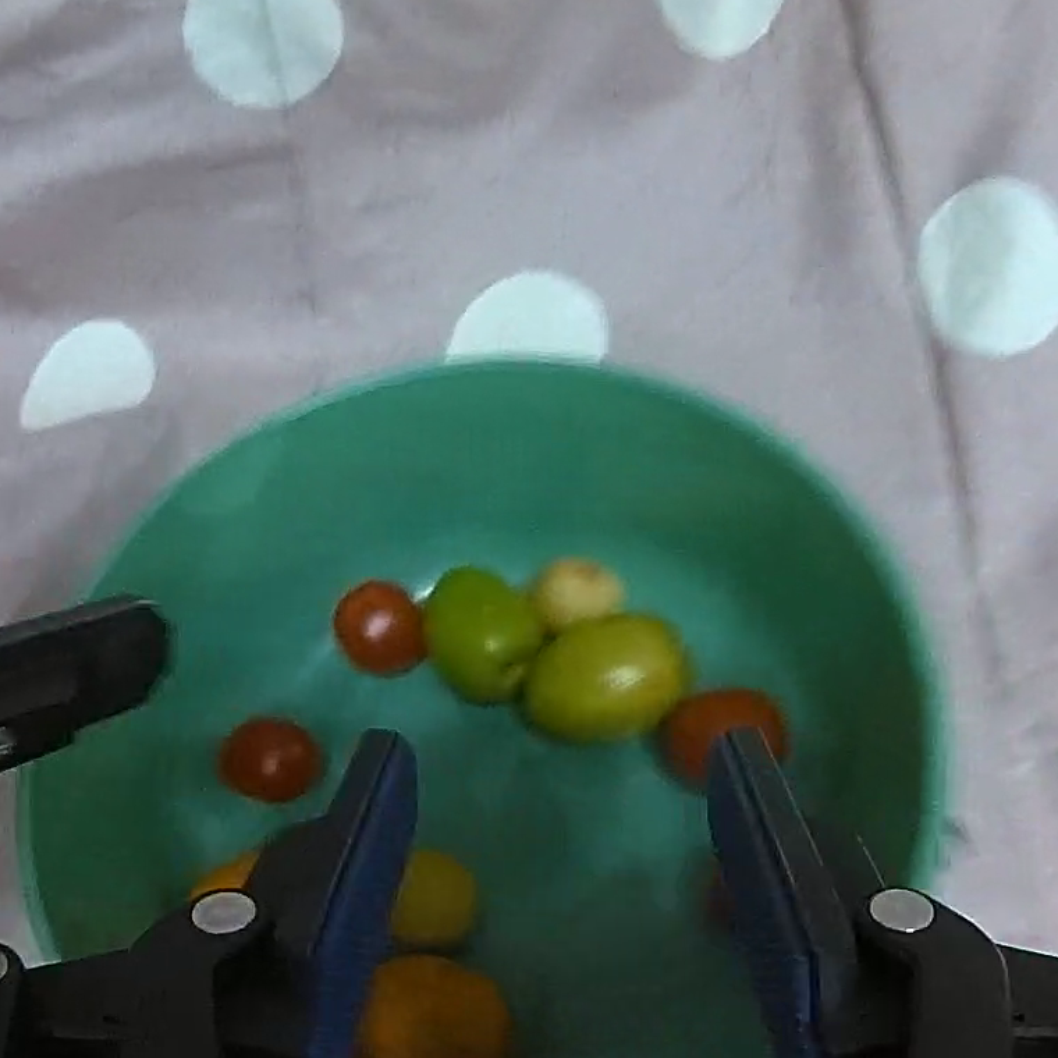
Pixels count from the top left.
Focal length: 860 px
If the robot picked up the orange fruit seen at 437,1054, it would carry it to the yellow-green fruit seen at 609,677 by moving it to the right in the frame.
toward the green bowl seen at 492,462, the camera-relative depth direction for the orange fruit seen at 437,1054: farther
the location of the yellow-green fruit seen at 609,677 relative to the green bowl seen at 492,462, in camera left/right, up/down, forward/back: 0.03 metres to the right, 0.06 metres down and 0.03 metres back
